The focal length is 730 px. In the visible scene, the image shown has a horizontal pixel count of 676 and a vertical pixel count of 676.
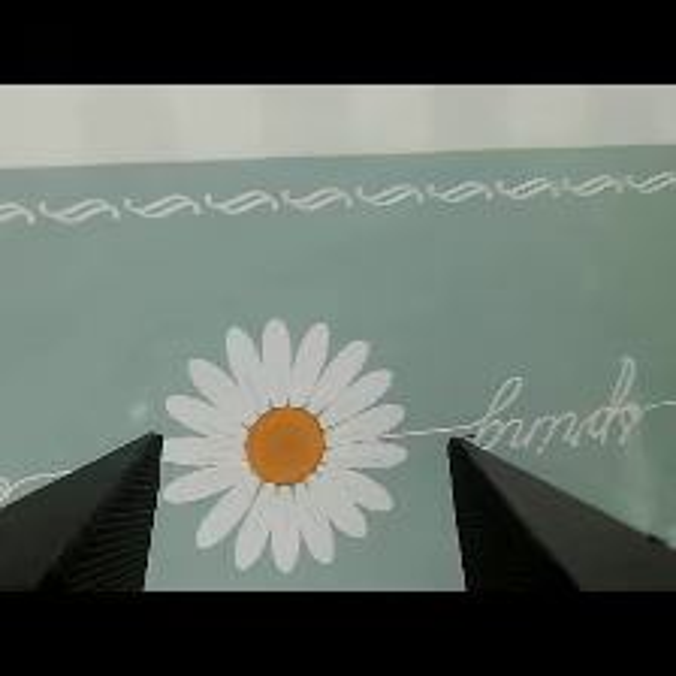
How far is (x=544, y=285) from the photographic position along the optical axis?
0.36 m

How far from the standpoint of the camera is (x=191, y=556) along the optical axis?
1.111 ft

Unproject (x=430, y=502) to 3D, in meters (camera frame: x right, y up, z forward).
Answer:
(0.058, -0.077, 0.363)

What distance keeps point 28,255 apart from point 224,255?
0.08 m

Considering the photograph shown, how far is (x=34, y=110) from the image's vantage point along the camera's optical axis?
0.30 meters

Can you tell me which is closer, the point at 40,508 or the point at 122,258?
the point at 40,508

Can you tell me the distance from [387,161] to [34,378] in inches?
7.35

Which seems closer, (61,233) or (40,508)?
(40,508)

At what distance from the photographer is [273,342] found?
33.7cm

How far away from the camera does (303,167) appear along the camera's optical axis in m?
0.33

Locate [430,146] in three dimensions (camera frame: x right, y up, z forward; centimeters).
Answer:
(5.4, 9.5, 34.0)

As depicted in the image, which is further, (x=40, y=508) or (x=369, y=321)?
(x=369, y=321)

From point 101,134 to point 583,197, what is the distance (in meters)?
0.23

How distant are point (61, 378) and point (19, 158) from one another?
0.312 ft

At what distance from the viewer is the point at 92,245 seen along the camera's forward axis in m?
0.32

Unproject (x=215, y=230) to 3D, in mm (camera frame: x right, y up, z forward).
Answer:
(-44, 53, 325)

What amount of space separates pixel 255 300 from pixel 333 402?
62 millimetres

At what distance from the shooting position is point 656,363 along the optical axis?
382mm

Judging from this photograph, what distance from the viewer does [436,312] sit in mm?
352

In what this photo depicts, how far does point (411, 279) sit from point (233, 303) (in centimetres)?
8.6

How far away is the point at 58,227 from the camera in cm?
31.1
